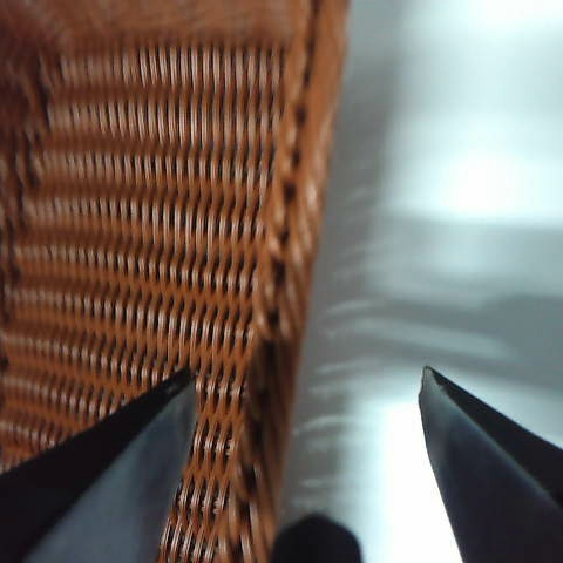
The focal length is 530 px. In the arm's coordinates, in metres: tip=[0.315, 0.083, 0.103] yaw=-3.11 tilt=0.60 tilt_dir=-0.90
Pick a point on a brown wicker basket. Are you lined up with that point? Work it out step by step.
Brown wicker basket: at (126, 151)
Where the gripper would land if lowered vertically: (389, 380)
Offset right in the image ≈ -0.111 m
Offset up in the image ≈ 0.095 m
Image right, in the arm's axes = (cos(yaw), sin(yaw)) = (cos(-3.11), sin(-3.11)) = (-1.000, -0.032)
Image up, in the arm's axes = (-sin(yaw), cos(yaw)) = (0.032, -1.000)
Move = offset right * image right + offset up * image up = -0.111 * (-1.000, -0.032) + 0.095 * (0.032, -1.000) = (0.114, -0.091) m
New position = tip + move = (0.315, 0.083) + (0.114, -0.091) = (0.429, -0.008) m
Distance to move = sqrt(0.114^2 + (-0.091)^2) = 0.146 m
Lined up (within 0.02 m)? 0.146 >= 0.02, so no
